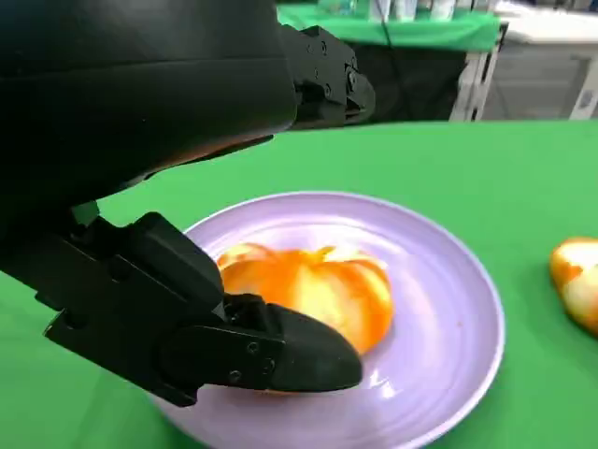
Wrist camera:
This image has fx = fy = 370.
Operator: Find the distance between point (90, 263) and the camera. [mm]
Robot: Approx. 80 mm
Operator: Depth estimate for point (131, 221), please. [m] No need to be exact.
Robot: Approx. 0.31 m
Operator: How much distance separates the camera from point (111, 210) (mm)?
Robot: Approx. 327 mm
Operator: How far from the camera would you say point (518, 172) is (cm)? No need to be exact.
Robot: Approx. 38 cm
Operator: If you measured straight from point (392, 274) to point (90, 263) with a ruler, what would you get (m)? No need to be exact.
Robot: Approx. 0.20 m
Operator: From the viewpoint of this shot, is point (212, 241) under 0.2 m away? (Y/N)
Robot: N
